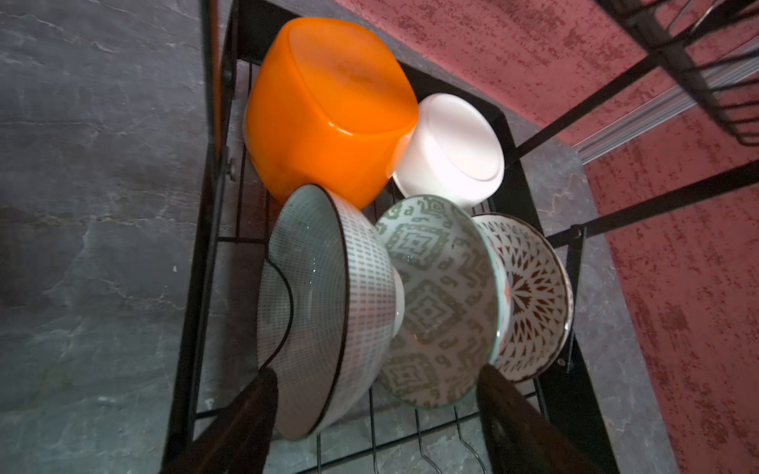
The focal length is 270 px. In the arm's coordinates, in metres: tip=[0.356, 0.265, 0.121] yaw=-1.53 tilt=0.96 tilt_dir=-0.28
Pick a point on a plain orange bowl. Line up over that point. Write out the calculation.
Plain orange bowl: pixel (324, 107)
Going straight down, the gripper lands at: (364, 381)
Gap right in the image ≈ -0.023 m
Gap up in the image ≈ 0.119 m
Image right, in the arm's axes = (cos(yaw), sin(yaw)) = (cos(-1.53), sin(-1.53)) = (0.041, -0.999)
Image up, in the arm's axes = (-sin(yaw), cos(yaw)) = (0.999, 0.041)
Move = gap right × image right + gap up × image up = -0.023 × (0.041, -0.999) + 0.119 × (0.999, 0.041) = (0.118, 0.028) m
Target = tip + move = (0.356, 0.265) + (0.118, 0.028) = (0.474, 0.293) m
Distance to move = √(0.118² + 0.028²) = 0.121 m
Lined up before the move (within 0.02 m)? 0.121 ≥ 0.02, so no
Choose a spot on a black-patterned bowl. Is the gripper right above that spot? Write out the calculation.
Black-patterned bowl: pixel (530, 295)
Going straight down, the gripper lands at: (364, 381)
Gap right in the image ≈ 0.127 m
Gap up in the image ≈ 0.042 m
Image right, in the arm's axes = (cos(yaw), sin(yaw)) = (cos(-1.53), sin(-1.53)) = (0.041, -0.999)
Image up, in the arm's axes = (-sin(yaw), cos(yaw)) = (0.999, 0.041)
Move = gap right × image right + gap up × image up = 0.127 × (0.041, -0.999) + 0.042 × (0.999, 0.041) = (0.047, -0.125) m
Target = tip + move = (0.356, 0.265) + (0.047, -0.125) = (0.403, 0.140) m
Distance to move = √(0.047² + (-0.125)²) = 0.134 m
Lined up (within 0.02 m)? 0.134 ≥ 0.02, so no
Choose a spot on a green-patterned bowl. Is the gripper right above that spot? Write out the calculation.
Green-patterned bowl: pixel (435, 303)
Going straight down, the gripper lands at: (364, 381)
Gap right in the image ≈ 0.086 m
Gap up in the image ≈ 0.043 m
Image right, in the arm's axes = (cos(yaw), sin(yaw)) = (cos(-1.53), sin(-1.53)) = (0.041, -0.999)
Image up, in the arm's axes = (-sin(yaw), cos(yaw)) = (0.999, 0.041)
Move = gap right × image right + gap up × image up = 0.086 × (0.041, -0.999) + 0.043 × (0.999, 0.041) = (0.046, -0.084) m
Target = tip + move = (0.356, 0.265) + (0.046, -0.084) = (0.402, 0.181) m
Distance to move = √(0.046² + (-0.084)²) = 0.096 m
Lined up (within 0.02 m)? 0.096 ≥ 0.02, so no
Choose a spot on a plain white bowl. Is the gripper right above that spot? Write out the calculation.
Plain white bowl: pixel (452, 147)
Going straight down, the gripper lands at: (364, 381)
Gap right in the image ≈ 0.089 m
Gap up in the image ≈ 0.155 m
Image right, in the arm's axes = (cos(yaw), sin(yaw)) = (cos(-1.53), sin(-1.53)) = (0.041, -0.999)
Image up, in the arm's axes = (-sin(yaw), cos(yaw)) = (0.999, 0.041)
Move = gap right × image right + gap up × image up = 0.089 × (0.041, -0.999) + 0.155 × (0.999, 0.041) = (0.158, -0.083) m
Target = tip + move = (0.356, 0.265) + (0.158, -0.083) = (0.514, 0.182) m
Distance to move = √(0.158² + (-0.083)²) = 0.178 m
Lined up (within 0.02 m)? 0.178 ≥ 0.02, so no
